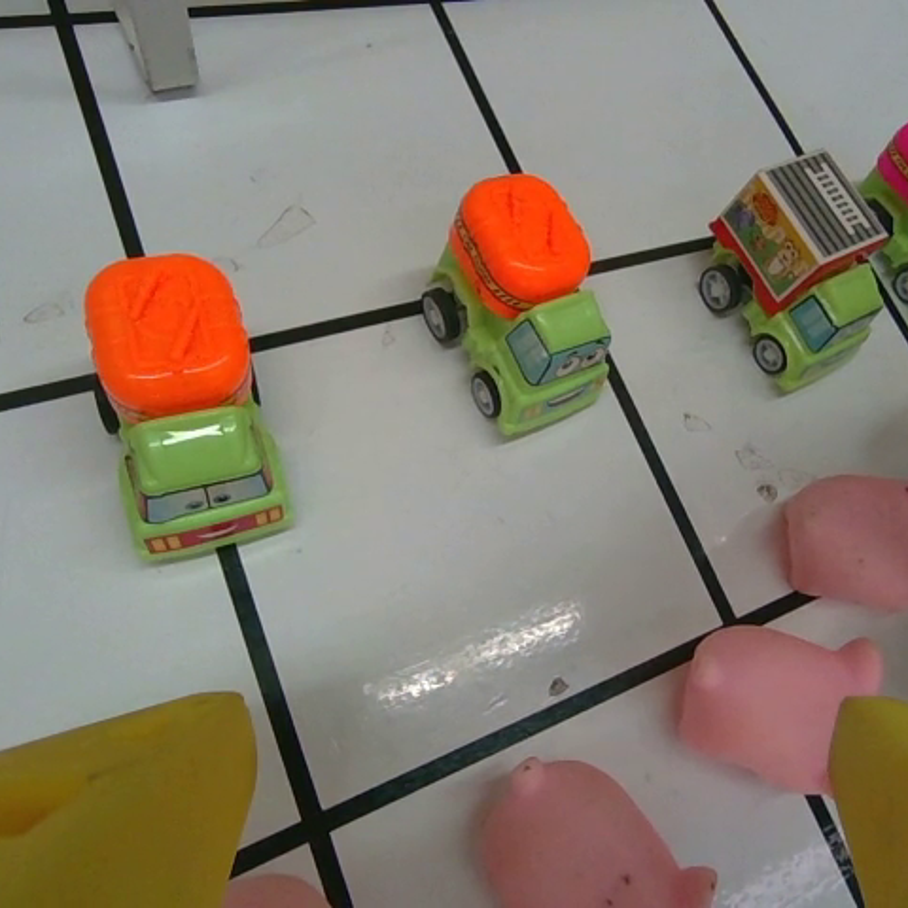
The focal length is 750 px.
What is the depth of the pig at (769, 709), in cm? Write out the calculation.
True size ~ 2.8 cm
Opposite edges: (744, 768), (800, 640)
Size in the image = sqrt((800 - 744)**2 + (768 - 640)**2) = 140 px
Depth = focal length * true size / size in the image = 750 * 2.8 / 140 = 15.0 cm
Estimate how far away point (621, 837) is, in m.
0.130
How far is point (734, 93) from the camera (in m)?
0.245
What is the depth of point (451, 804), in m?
0.147
